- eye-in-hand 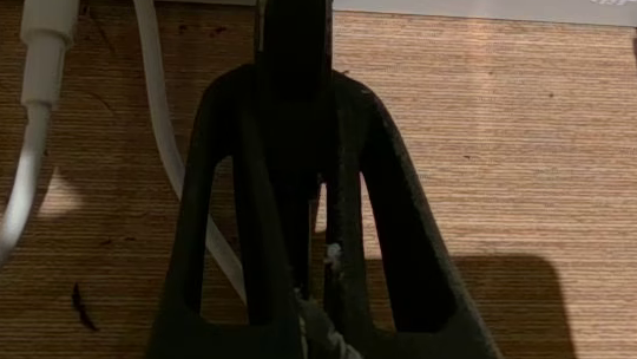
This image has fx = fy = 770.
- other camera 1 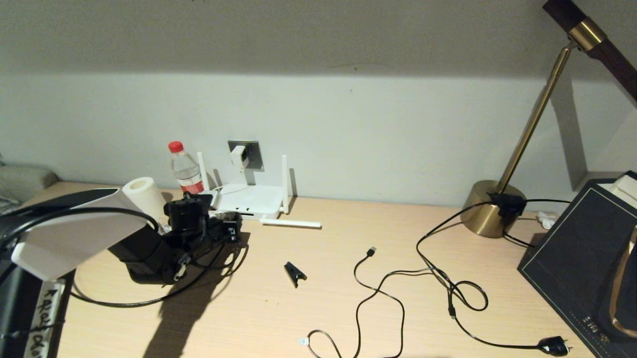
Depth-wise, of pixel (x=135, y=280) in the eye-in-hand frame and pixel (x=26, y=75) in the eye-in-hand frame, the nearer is pixel (x=26, y=75) in the eye-in-hand frame.
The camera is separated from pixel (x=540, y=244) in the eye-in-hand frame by 14 cm.
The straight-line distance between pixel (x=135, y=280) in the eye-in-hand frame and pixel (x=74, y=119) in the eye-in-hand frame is 3 cm.
